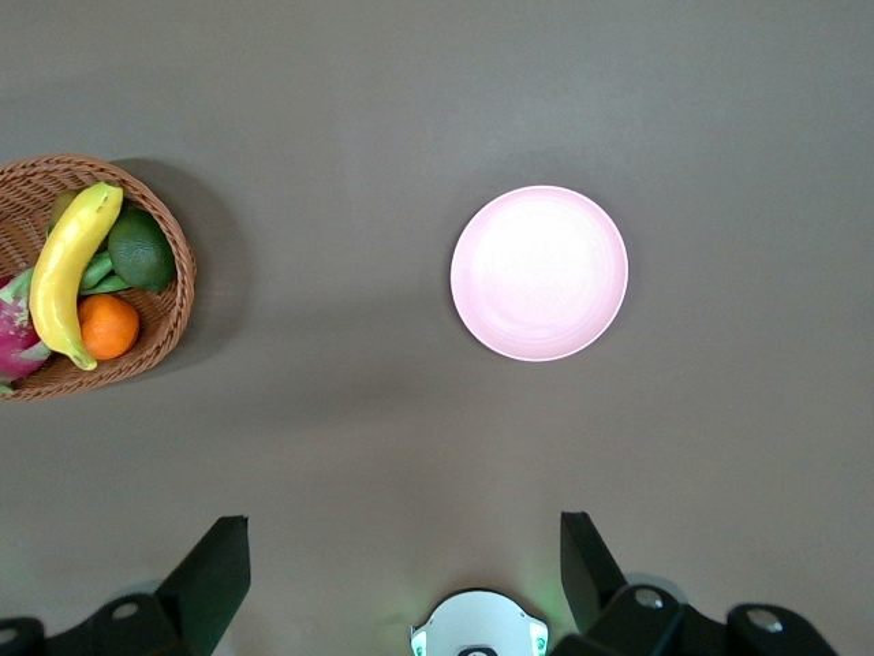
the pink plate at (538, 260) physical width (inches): 8
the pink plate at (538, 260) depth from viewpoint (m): 0.60
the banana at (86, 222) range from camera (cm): 53
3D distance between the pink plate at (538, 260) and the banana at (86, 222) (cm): 48
